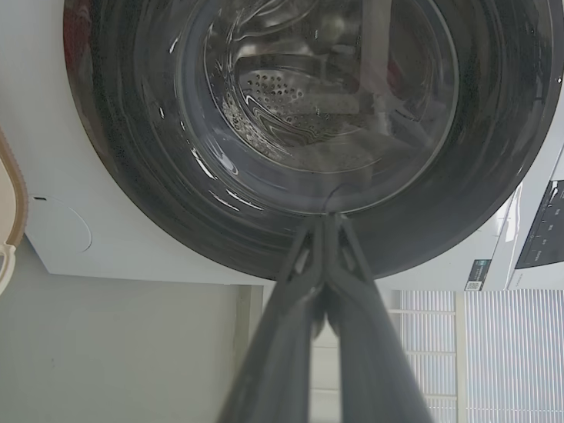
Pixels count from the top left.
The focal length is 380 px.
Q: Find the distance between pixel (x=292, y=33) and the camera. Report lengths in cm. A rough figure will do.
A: The camera is 41 centimetres from pixel (x=292, y=33).
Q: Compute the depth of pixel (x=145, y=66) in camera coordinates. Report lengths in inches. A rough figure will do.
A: Roughly 15 inches.
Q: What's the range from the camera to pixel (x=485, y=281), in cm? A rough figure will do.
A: Estimated at 54 centimetres.
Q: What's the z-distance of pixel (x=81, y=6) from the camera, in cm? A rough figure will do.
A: Looks like 36 centimetres.
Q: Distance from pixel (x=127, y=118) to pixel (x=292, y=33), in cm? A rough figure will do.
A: approx 20 centimetres
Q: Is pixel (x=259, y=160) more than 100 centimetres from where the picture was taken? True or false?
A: false
